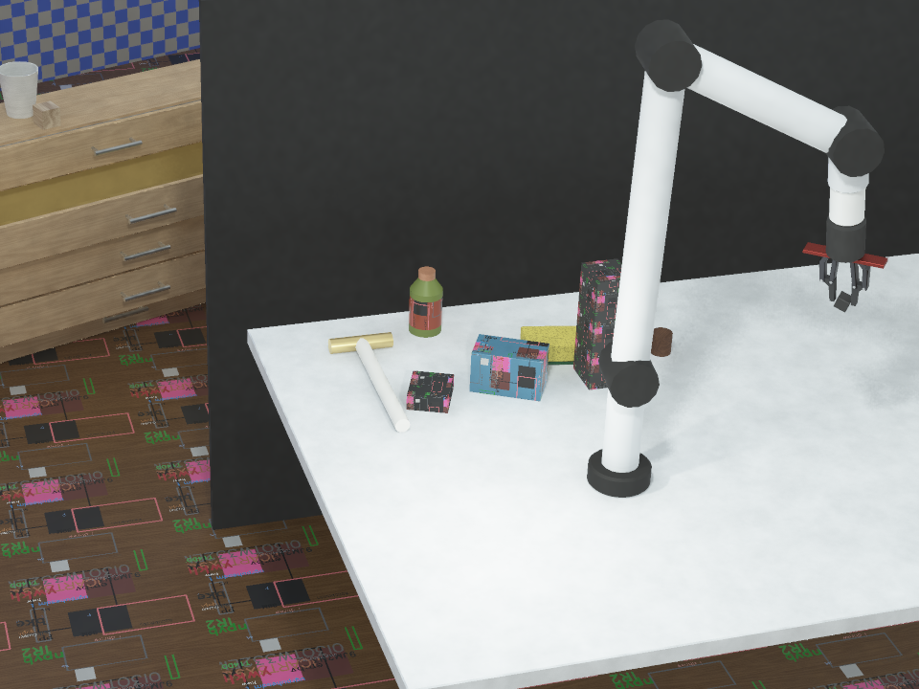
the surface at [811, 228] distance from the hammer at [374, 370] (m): 1.23
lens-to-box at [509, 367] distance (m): 3.40
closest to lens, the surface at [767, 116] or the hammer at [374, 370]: surface at [767, 116]
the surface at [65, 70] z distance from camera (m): 6.19
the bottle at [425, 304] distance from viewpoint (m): 3.56
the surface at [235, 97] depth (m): 3.71
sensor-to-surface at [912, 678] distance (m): 3.84
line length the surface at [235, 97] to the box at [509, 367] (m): 0.76
